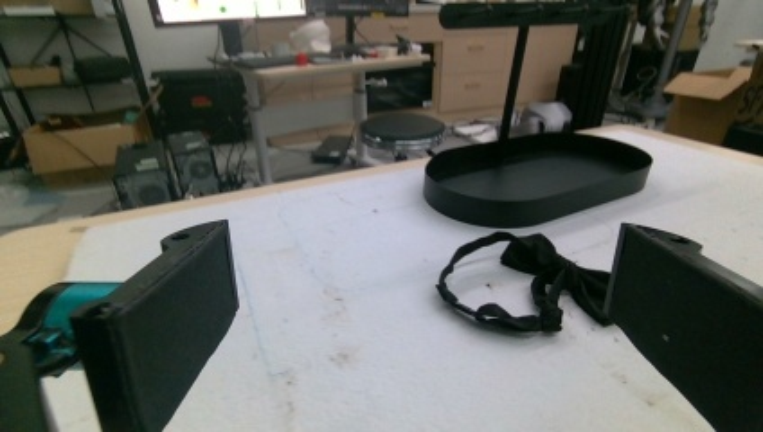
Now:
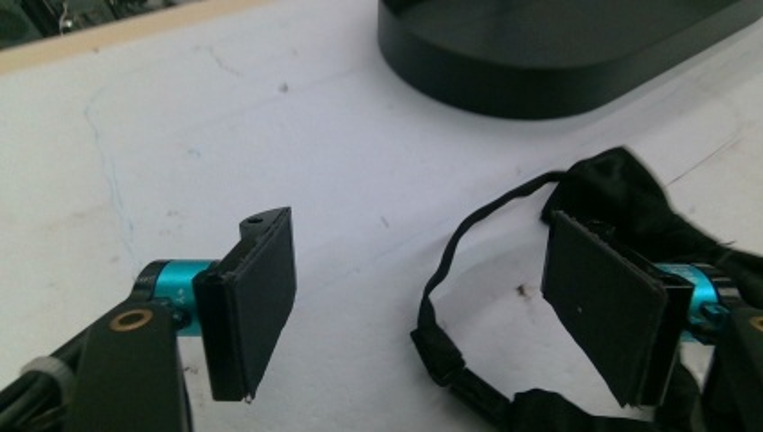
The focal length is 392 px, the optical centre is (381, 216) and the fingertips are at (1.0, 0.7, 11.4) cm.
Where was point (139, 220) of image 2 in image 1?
[310, 253]
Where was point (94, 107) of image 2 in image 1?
[282, 213]
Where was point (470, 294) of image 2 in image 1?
[464, 284]
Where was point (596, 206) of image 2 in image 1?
[523, 252]
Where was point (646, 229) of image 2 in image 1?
[543, 260]
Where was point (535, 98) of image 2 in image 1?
[502, 215]
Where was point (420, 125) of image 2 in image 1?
[444, 227]
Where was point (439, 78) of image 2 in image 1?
[455, 207]
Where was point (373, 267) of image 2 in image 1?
[419, 273]
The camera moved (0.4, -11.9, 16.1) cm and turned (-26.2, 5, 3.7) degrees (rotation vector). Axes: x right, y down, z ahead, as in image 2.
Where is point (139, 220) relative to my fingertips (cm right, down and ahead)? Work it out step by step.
In image 1: (310, 253)
Lens distortion: small
Corrected for the turn = (310, 253) rotated by (26.2, -5, -3.7) degrees = (264, 72)
Shift in y = 72 - 220 = -148 px
Pixels from centre = 72 - 216 = -144 px
Depth = (focal length · move down - pixels from centre · move ahead) / shift = (392 · (-11.9) - (-144) · 16.1) / (-148) = (-4664.8 - (-2318.4)) / (-148) = -2346.4 / (-148) = 15.9 cm
Right of the camera ≈ -10.0 cm
Down from the camera ≈ 0.2 cm
From the fingertips = (right, down, depth) - fingertips = (-10.0, 0.2, 15.9) - (1.0, 0.7, 11.4) = (-11.0, -0.5, 4.5) cm
Between the fingers? no
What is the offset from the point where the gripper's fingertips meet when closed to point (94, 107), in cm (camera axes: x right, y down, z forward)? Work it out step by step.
In image 1: (282, 213)
Lens distortion: small
Corrected for the turn = (282, 213) rotated by (26.2, -5, -3.7) degrees = (224, 26)
Shift in x = 224 - 94 = 130 px
Pixels from centre = 224 - 381 = -157 px
Depth = (focal length · move right - pixels from centre · move ahead) / shift = (392 · 0.4 - (-157) · 16.1) / 130 = (156.8 - (-2527.7)) / 130 = 2684.5 / 130 = 20.6 cm
Right of the camera ≈ -15.3 cm
Down from the camera ≈ -5.8 cm
From the fingertips = (right, down, depth) - fingertips = (-15.3, -5.8, 20.6) - (1.0, 0.7, 11.4) = (-16.3, -6.5, 9.2) cm
Between the fingers? no
